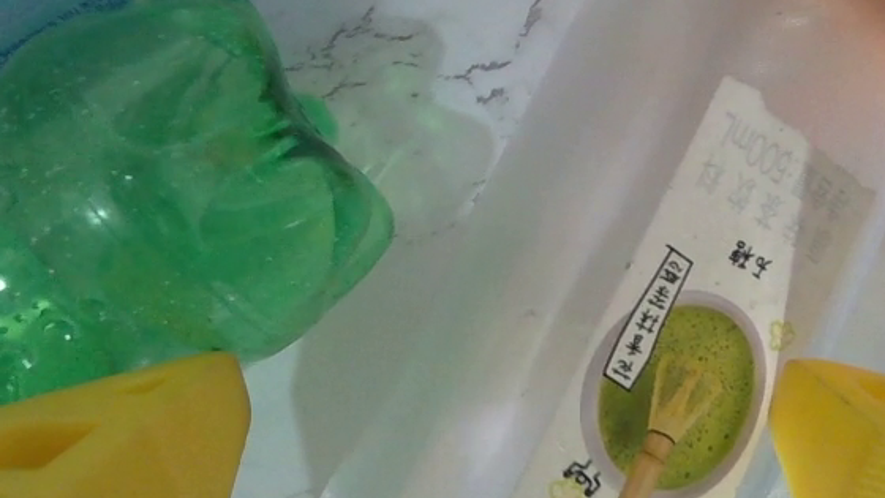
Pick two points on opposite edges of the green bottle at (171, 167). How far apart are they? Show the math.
Actual span ≈ 5.5 cm
Edge pixels: (143, 2), (203, 349)
Apparent span = √((203 − 143)² + (349 − 2)²) = 352 px
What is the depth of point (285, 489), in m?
0.133
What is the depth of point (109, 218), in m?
0.084
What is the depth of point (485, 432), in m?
0.084
